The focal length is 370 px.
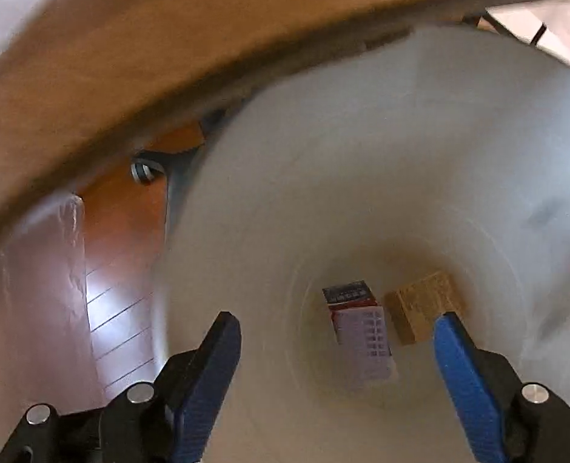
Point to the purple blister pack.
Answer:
(369,345)

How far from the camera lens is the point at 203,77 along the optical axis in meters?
0.057

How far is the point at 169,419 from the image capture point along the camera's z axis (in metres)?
0.068

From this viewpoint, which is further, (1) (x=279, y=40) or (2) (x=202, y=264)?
(2) (x=202, y=264)

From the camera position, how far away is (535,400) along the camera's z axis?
0.190 ft

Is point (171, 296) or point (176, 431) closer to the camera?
point (176, 431)

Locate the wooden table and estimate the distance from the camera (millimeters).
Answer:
(156,37), 59 millimeters

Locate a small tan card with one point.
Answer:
(423,306)

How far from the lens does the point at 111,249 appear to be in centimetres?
96.1

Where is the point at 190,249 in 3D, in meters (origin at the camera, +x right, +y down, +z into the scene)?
(-0.033, 0.006, 0.127)

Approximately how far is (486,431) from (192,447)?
63 millimetres

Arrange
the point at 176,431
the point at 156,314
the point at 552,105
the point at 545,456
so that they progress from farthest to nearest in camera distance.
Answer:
the point at 552,105, the point at 156,314, the point at 176,431, the point at 545,456

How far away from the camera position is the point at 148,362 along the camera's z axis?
0.870m

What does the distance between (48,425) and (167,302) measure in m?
0.060

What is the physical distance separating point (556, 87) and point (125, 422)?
22.0 centimetres

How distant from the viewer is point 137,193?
1.011 metres

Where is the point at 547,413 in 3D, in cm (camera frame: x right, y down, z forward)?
(5.1, 3.7, 5.4)

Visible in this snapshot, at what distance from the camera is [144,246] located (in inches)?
37.89

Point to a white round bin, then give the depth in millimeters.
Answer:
(550, 139), 162 millimeters

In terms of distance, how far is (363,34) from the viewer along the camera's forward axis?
65mm
